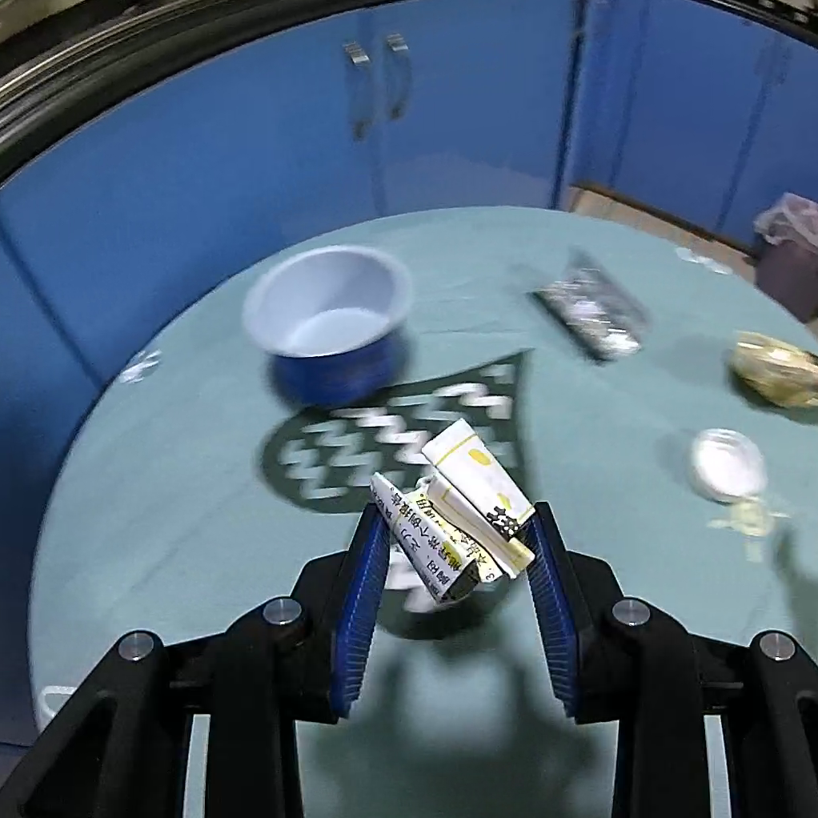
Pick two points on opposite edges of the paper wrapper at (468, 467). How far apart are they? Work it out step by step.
Actual size ≈ 3.0 cm
Edges: (440, 433), (520, 529)
Size in pixels = √((520 − 440)² + (529 − 433)²) = 125 px
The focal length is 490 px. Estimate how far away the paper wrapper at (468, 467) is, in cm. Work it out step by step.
Depth = focal length × actual size / size in pixels = 490 × 3.0 / 125 = 11.8 cm
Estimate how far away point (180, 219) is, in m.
0.311
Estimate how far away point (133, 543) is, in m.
0.210
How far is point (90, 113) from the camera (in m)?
0.199
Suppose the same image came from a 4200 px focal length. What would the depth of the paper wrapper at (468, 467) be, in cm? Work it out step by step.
Depth = focal length × actual size / size in pixels = 4200 × 3.0 / 125 = 100.8 cm
